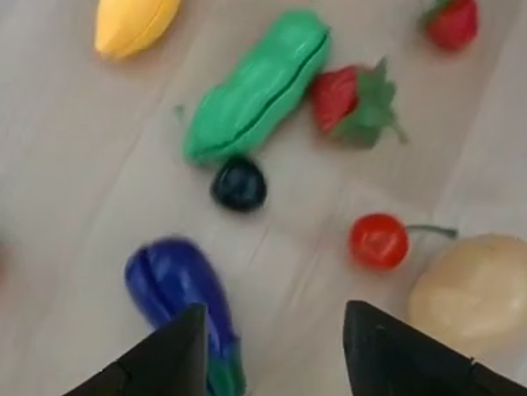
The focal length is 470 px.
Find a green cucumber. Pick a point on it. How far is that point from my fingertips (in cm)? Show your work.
Where the fingertips would meet: pixel (265, 325), depth ~ 11.0 cm
Green cucumber: pixel (258, 85), depth ~ 20.0 cm
Forward = object depth - fingertip depth = 20.0 - 11.0 = 9.0 cm
Right of the fingertips ~ 0.6 cm
Down from the fingertips ~ -8.7 cm
Distance = sqrt(forward**2 + right**2 + down**2) = sqrt(9.0**2 + 0.6**2 + (-8.7)**2) = 12.5 cm
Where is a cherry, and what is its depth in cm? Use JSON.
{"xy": [377, 239], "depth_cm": 19.3}
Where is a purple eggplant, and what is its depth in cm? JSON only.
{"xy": [179, 285], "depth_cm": 18.0}
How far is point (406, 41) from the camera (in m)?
0.232
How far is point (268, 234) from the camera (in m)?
0.214
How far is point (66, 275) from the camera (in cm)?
20.9
